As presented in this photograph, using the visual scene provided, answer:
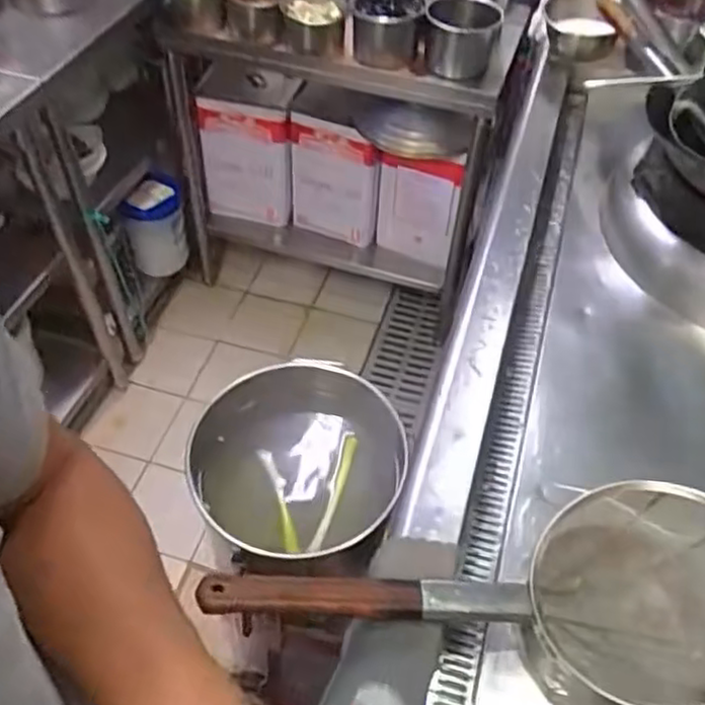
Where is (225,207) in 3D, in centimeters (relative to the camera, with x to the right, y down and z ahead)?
(-33.6, -38.5, 190.2)

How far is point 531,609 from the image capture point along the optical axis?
2.370 ft

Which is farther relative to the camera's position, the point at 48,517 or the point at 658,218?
the point at 658,218

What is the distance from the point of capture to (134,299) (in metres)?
1.818

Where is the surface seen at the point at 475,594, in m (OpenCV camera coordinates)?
(0.124, 0.243, 0.724)

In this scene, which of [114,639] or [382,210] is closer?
[114,639]

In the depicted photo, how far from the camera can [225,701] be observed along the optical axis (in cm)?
40.0

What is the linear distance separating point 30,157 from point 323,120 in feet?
2.117

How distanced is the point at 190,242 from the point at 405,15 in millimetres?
798

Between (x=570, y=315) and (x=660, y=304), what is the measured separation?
154 mm

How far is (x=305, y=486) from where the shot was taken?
104.3 centimetres

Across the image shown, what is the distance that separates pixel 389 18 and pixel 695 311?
79.3cm

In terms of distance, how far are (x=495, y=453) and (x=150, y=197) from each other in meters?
1.235

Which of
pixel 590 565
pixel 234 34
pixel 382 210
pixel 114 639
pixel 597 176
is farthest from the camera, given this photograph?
pixel 382 210

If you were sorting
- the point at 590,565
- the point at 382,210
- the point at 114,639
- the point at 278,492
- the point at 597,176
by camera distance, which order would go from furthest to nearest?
the point at 382,210 > the point at 597,176 > the point at 278,492 > the point at 590,565 > the point at 114,639

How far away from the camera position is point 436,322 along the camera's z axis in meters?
1.849

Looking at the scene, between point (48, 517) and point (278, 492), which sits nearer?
point (48, 517)

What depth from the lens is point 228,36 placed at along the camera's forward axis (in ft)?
4.732

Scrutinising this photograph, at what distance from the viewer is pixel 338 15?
4.719ft

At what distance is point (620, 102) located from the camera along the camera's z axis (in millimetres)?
1375

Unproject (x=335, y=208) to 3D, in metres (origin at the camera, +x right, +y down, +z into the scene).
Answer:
(-0.042, -0.365, 1.819)

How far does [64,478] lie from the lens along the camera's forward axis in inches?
17.37

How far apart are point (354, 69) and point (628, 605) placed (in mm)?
1111
